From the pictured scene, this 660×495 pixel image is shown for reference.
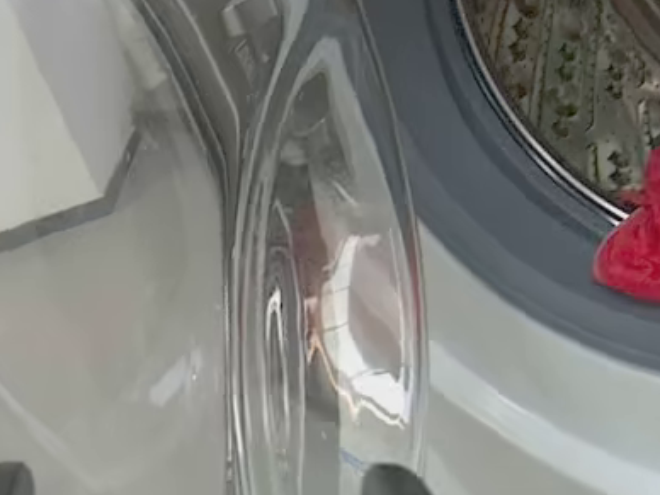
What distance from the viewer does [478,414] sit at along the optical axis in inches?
19.96

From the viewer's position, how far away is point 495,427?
502 millimetres

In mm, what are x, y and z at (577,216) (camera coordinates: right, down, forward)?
(127, -15, 477)

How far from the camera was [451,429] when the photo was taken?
530 millimetres

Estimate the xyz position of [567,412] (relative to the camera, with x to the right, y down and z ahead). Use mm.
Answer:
(127, 92, 482)

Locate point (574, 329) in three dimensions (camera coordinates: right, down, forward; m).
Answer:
(0.121, 0.043, 0.452)

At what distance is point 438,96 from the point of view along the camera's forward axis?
18.42 inches

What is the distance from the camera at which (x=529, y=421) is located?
1.630 feet

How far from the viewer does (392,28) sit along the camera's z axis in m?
0.441

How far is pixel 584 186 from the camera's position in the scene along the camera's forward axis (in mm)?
495

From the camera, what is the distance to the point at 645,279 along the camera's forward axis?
1.425ft

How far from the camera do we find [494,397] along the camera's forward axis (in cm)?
50.6
